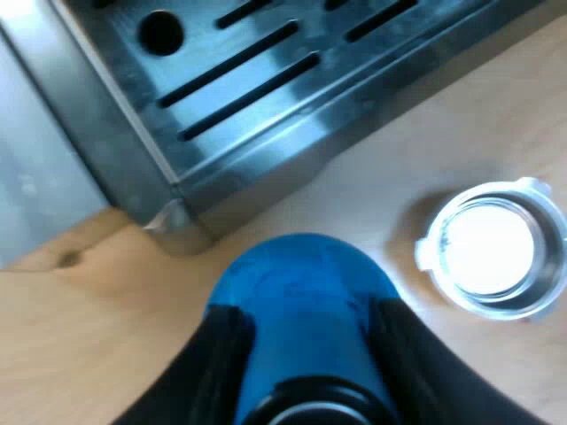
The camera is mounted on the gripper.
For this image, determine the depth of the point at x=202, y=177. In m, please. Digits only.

0.21

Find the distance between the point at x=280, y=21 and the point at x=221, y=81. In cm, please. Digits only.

3

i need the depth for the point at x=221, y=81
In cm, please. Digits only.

21

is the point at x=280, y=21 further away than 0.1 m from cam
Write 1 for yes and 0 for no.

1

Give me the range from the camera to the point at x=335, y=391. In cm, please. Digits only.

8

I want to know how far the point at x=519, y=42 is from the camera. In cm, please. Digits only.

28

